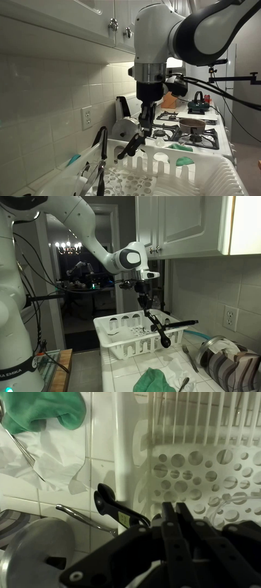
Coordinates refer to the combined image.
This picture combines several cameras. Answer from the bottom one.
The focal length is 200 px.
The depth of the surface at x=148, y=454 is 32.6 centimeters.
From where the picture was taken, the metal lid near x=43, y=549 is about 36.0 centimeters away.
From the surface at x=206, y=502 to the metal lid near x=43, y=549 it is 30.0 centimeters.
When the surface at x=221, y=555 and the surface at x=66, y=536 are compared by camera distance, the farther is the surface at x=66, y=536.
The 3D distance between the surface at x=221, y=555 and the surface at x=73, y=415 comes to 30.0 centimeters.
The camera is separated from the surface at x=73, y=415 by 31.7 centimeters.
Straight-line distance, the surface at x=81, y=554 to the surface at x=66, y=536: 8.0 centimeters.
